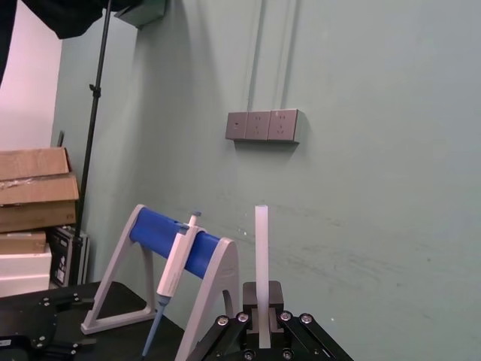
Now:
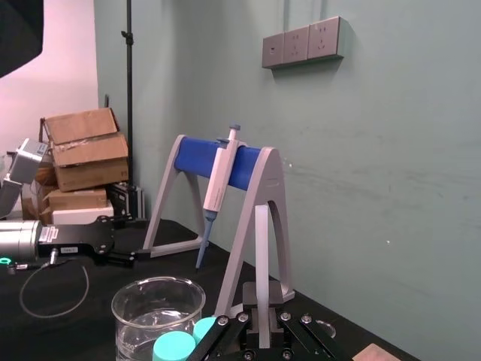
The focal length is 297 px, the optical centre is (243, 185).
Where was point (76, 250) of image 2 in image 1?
[8, 342]
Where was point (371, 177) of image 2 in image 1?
[319, 256]
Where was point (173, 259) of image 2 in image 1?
[116, 335]
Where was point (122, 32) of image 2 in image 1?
[90, 85]
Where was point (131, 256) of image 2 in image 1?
[73, 350]
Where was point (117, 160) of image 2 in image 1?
[64, 202]
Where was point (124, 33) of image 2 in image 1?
[92, 86]
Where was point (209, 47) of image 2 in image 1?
[176, 108]
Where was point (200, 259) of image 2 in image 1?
[147, 346]
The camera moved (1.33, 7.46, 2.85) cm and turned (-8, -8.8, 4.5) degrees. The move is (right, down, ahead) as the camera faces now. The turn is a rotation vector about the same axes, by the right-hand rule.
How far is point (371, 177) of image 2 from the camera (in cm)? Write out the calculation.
Match in image 1: (319, 256)
Lens distortion: small
With the camera's turn undone = (319, 256) rotated by (8, 8.8, -4.5) degrees = (372, 208)
Shift in y = 208 - 177 = 31 px
Pixels from centre = 208 - 185 = 23 px
Depth = (focal length * move down - pixels from centre * move ahead) / shift = (297 * 7.46 - 23 * 2.85) / 31 = (2215.62 - 65.55) / 31 = 2150.07 / 31 = 69.4 cm
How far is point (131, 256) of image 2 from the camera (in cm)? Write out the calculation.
Match in image 1: (73, 350)
Lens distortion: small
With the camera's turn undone = (73, 350) rotated by (8, 8.8, -4.5) degrees = (147, 300)
Shift in y = 300 - 256 = 44 px
Pixels from centre = 300 - 185 = 115 px
Depth = (focal length * move down - pixels from centre * move ahead) / shift = (297 * 7.46 - 115 * 2.85) / 44 = (2215.62 - 327.75) / 44 = 1887.87 / 44 = 42.9 cm
